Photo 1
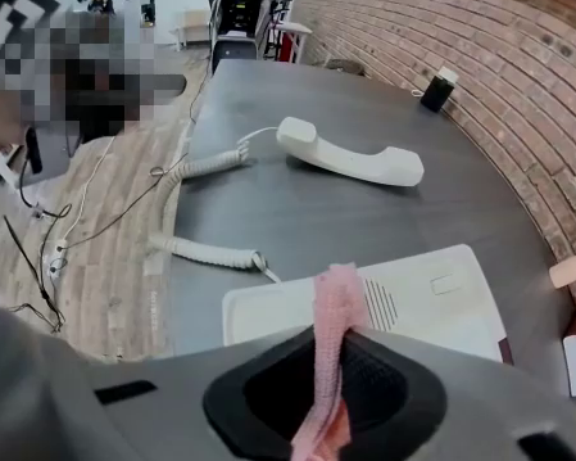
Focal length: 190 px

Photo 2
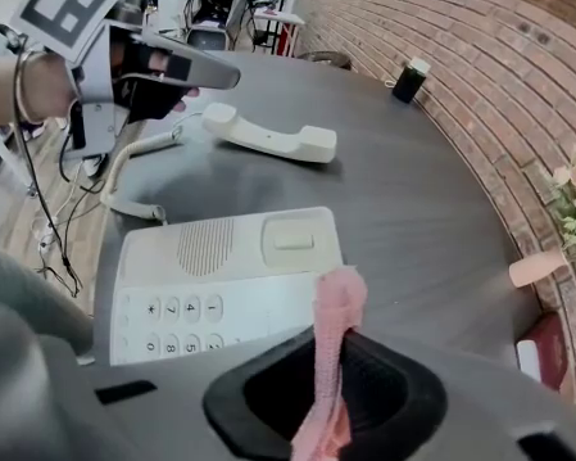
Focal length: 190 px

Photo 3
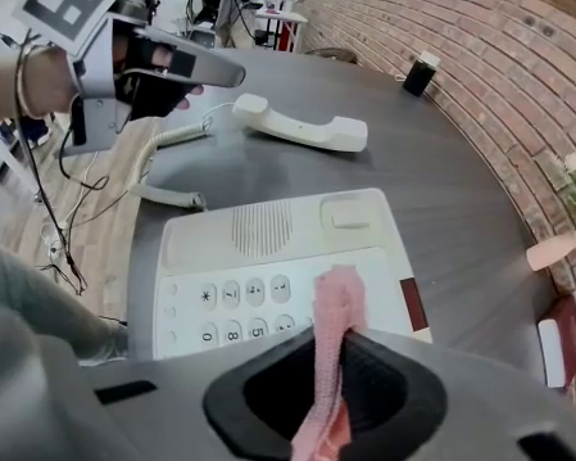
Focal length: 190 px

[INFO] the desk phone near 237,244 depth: 16 centimeters
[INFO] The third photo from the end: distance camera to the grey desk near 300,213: 21 centimeters
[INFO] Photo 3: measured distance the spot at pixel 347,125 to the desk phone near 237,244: 23 centimeters
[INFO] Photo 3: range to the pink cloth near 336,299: 9 centimeters
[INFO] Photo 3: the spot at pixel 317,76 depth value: 44 centimeters
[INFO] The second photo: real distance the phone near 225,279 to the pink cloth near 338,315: 10 centimeters
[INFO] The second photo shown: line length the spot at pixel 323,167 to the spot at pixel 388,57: 94 centimeters
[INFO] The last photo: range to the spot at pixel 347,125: 26 centimeters
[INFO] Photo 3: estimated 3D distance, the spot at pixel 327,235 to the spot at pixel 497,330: 31 centimeters
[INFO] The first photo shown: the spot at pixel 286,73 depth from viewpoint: 44 centimeters
